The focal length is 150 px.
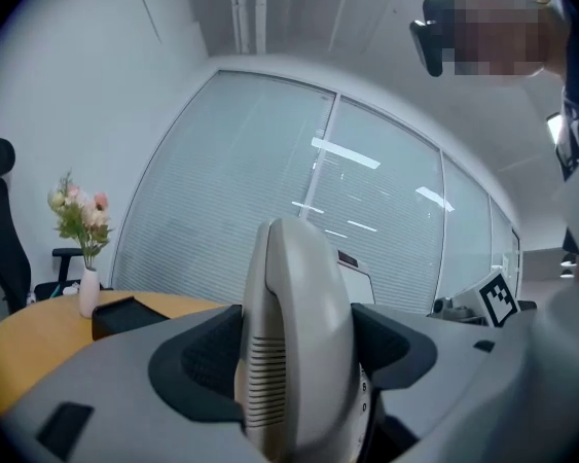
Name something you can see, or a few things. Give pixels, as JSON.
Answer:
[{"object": "curved white handset", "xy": [293, 351]}]

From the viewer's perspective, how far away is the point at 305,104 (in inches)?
38.48

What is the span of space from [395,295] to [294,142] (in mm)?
1168

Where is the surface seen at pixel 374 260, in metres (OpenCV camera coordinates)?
(0.505, 0.175, 0.836)

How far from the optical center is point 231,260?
791mm

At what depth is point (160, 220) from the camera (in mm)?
790

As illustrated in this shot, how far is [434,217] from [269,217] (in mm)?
1232

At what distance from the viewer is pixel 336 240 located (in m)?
0.840

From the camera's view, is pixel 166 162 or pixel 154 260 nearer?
pixel 154 260

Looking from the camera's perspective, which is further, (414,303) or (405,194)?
(405,194)

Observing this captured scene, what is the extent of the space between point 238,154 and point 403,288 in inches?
52.94

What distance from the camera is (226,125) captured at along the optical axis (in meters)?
0.905

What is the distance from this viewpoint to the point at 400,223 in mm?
888

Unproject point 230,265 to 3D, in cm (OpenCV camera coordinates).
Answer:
(-31.0, 18.1, 78.7)

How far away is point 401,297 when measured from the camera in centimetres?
80.9

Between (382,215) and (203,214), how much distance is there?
1.073 metres

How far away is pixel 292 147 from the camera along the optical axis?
0.909 m

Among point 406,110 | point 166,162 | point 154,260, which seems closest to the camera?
point 154,260
